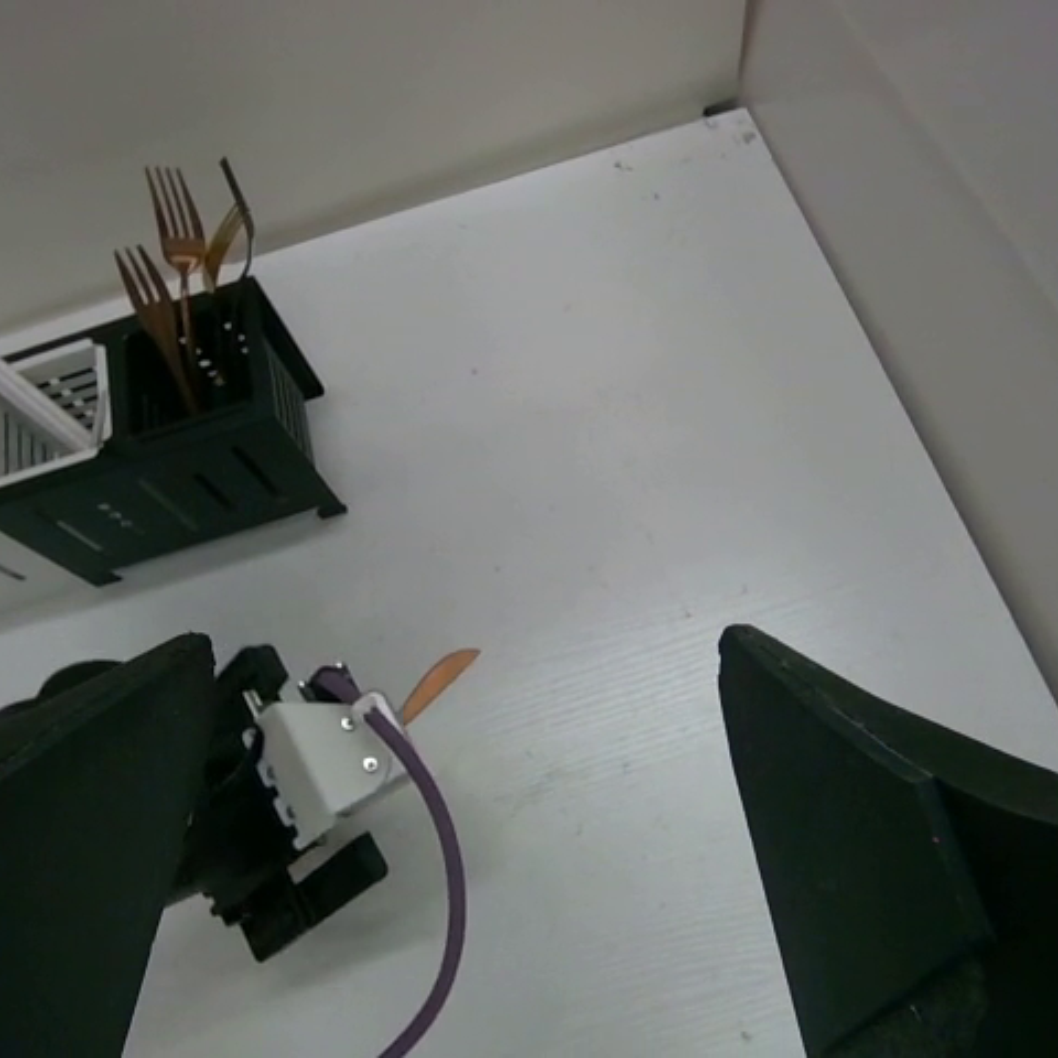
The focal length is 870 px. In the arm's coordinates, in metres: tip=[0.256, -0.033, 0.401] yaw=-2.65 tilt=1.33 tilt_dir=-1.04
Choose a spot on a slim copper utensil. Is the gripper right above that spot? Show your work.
Slim copper utensil: at (142, 276)
Where the gripper would land: (603, 865)
Error right in the picture ≈ -0.232 m
Error up in the picture ≈ 0.304 m
Picture right, in the arm's axes = (cos(yaw), sin(yaw)) = (cos(-2.65), sin(-2.65)) = (-0.882, -0.472)
Picture up, in the arm's axes = (-sin(yaw), cos(yaw)) = (0.472, -0.882)
Move = error right × picture right + error up × picture up = -0.232 × (-0.882, -0.472) + 0.304 × (0.472, -0.882) = (0.348, -0.159) m
New position = tip + move = (0.256, -0.033) + (0.348, -0.159) = (0.604, -0.192) m
Length of the move = √(0.348² + (-0.159)²) = 0.383 m
Lined up (within 0.02 m)? 0.383 ≥ 0.02, so no
